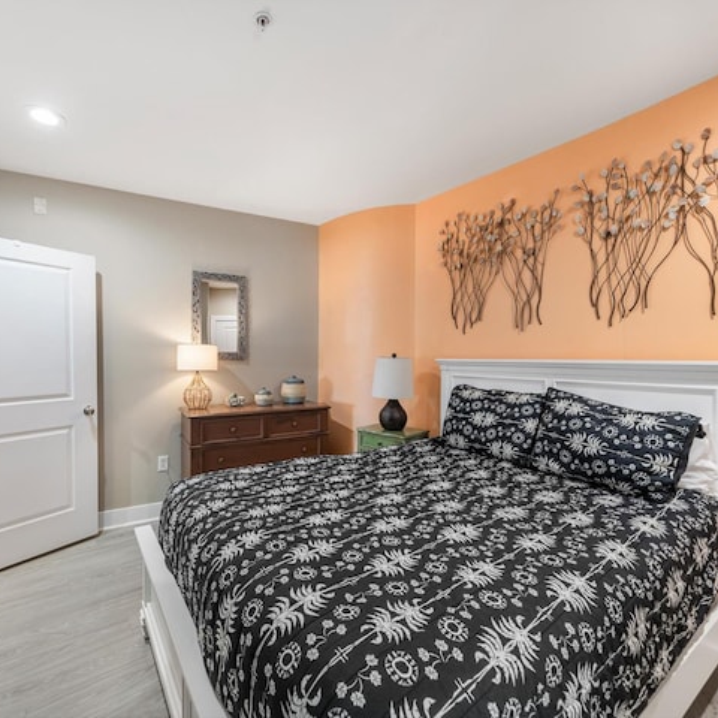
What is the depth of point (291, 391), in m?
3.570
